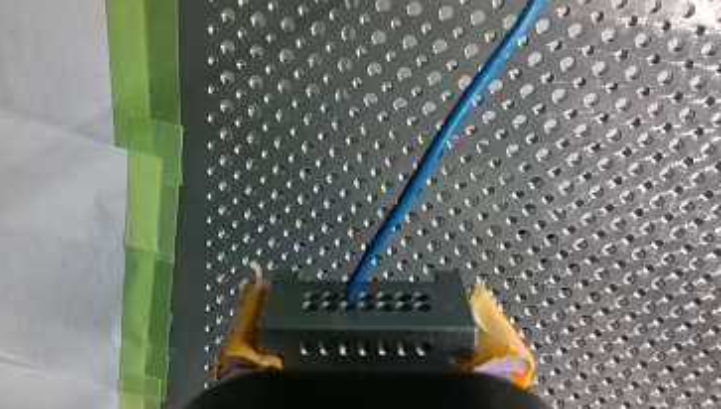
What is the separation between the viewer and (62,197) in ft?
1.548

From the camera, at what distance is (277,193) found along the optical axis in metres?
0.441

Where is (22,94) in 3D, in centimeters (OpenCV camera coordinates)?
(-24.7, -8.1, 44.1)

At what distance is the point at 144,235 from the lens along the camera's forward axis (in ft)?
1.542

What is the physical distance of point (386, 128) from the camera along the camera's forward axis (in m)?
0.411

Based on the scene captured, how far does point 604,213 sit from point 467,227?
0.093 metres

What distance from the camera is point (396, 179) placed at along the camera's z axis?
42.5 cm

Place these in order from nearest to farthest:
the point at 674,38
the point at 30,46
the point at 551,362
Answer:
1. the point at 674,38
2. the point at 30,46
3. the point at 551,362

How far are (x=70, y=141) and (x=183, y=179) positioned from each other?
8.9cm

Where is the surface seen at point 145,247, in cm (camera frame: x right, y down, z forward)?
(-17.0, 3.4, 47.4)

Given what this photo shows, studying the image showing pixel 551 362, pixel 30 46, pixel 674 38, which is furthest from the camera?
pixel 551 362

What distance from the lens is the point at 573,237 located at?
423mm

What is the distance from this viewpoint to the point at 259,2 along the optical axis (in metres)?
0.391

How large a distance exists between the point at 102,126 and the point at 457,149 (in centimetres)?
25.8

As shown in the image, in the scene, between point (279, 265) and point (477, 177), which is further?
point (279, 265)

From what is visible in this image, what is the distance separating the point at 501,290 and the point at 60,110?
35.2 cm

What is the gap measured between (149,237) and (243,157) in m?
0.107

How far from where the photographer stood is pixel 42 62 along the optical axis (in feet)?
1.408

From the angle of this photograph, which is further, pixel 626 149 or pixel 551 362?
pixel 551 362

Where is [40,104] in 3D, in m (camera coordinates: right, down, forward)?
(-0.234, -0.073, 0.442)

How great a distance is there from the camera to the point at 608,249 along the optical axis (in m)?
0.423

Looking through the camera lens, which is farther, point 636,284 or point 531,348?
point 531,348

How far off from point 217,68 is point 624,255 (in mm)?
312
